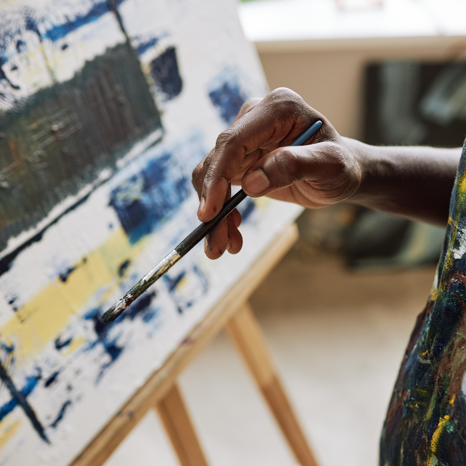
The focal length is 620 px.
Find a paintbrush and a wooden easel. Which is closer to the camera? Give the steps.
Paintbrush: at (187, 243), depth ≈ 41.1 cm
Wooden easel: at (187, 352), depth ≈ 56.3 cm
Compare the depths: 41.1 < 56.3
Closer: paintbrush
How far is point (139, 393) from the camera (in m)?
0.52
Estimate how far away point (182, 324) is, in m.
0.56
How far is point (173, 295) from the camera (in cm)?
55.9
